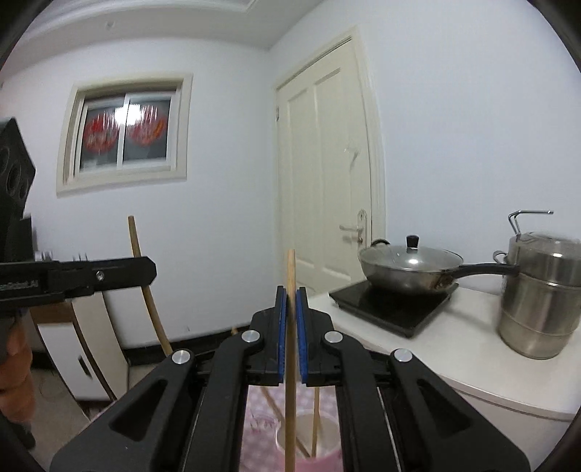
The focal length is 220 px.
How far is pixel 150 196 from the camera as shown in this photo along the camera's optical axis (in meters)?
1.277

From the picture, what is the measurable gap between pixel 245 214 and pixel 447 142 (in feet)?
4.473

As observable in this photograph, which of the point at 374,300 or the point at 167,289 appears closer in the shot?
the point at 374,300

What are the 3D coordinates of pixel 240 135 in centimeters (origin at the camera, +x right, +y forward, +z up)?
(-36.1, 153.5, 76.2)

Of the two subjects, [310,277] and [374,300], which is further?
[310,277]

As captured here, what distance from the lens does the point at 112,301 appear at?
116.9cm

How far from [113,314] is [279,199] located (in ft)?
5.024

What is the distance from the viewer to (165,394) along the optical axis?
4.7 cm

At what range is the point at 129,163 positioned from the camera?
1.228 meters

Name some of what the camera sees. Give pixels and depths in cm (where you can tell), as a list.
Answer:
- lidded wok [410,269]: 45.4 cm
- steel pot [541,298]
- pink cup [320,436]

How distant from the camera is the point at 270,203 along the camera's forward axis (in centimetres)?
171.6

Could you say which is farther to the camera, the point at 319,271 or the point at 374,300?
the point at 319,271

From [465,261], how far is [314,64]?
1.384m

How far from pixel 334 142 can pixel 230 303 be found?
4.399 feet

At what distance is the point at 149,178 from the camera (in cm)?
125.8

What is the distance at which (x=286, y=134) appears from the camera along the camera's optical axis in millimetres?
1492

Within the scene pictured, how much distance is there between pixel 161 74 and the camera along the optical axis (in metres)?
1.136

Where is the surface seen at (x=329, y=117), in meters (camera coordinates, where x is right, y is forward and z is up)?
(0.226, 1.118, 0.674)
